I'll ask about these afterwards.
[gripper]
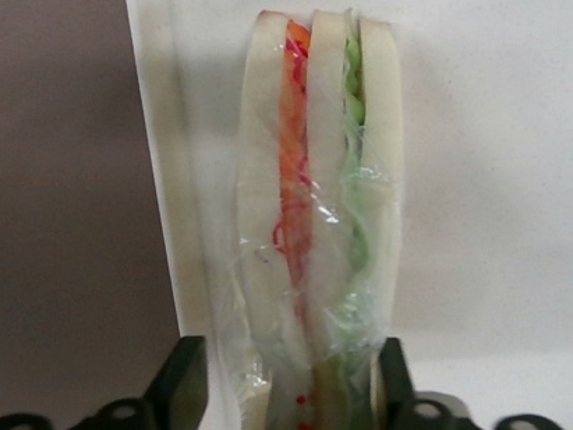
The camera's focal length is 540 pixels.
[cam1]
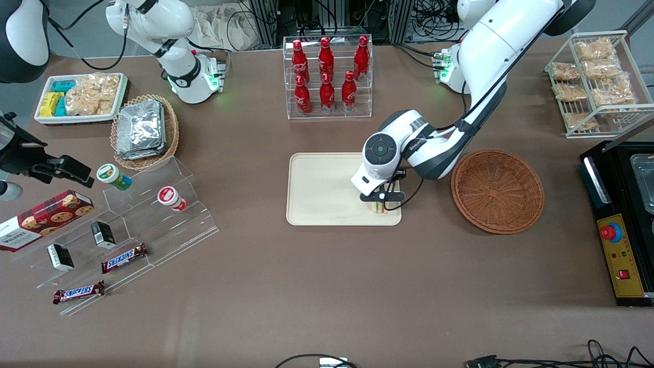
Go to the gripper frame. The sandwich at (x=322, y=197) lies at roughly 139 mm from the camera.
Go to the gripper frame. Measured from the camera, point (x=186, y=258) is 233 mm away.
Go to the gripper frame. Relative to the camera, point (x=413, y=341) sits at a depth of 233 mm.
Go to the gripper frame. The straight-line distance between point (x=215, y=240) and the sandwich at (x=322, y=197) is 103 mm.
